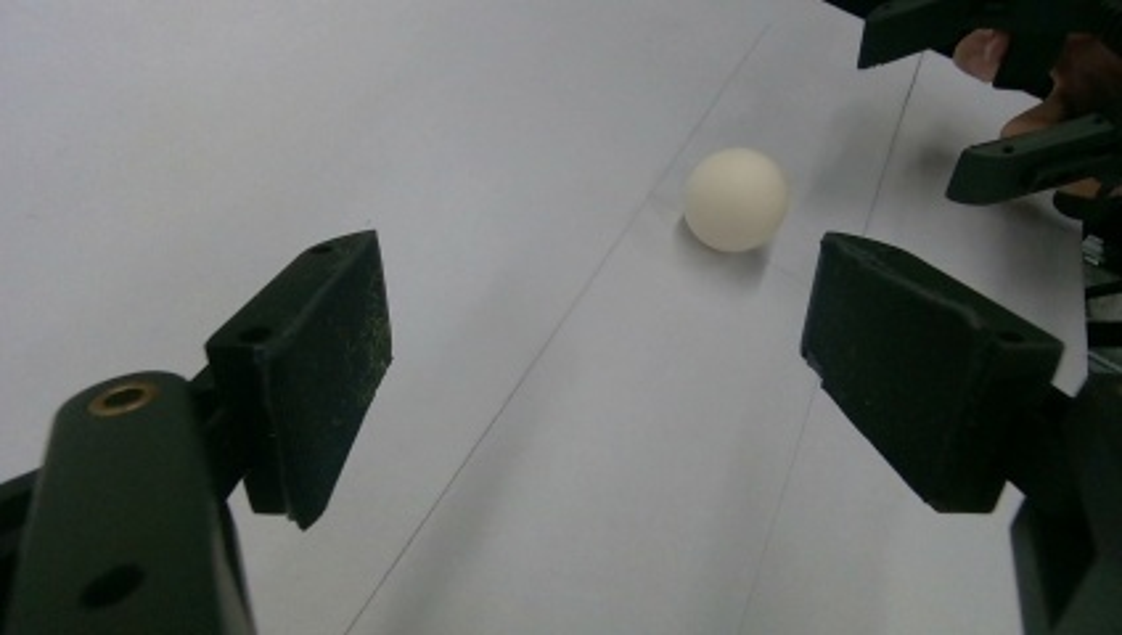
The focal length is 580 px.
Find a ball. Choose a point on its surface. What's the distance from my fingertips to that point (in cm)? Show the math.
Where the fingertips would meet: at (585, 292), depth: about 10.8 cm
Ball: at (739, 199), depth: about 21.1 cm
Forward = object depth - fingertip depth = 21.1 - 10.8 = 10.3 cm
Right of the fingertips: about 6.1 cm
Down from the fingertips: about -3.9 cm
Distance = sqrt(forward^2 + right^2 + down^2) = sqrt(10.3^2 + 6.1^2 + (-3.9)^2) = 12.6 cm
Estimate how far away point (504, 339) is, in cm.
19.6
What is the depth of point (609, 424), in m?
0.187
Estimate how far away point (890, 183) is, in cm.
29.3
